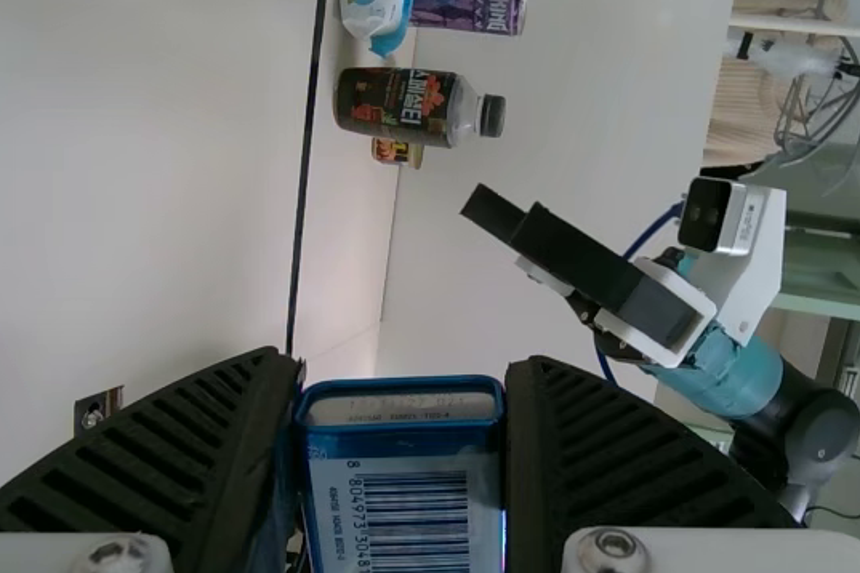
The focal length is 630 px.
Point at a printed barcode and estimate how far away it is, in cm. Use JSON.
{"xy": [417, 511], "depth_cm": 11.2}
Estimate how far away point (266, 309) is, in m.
0.542
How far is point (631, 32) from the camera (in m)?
0.764
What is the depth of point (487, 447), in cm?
10.8
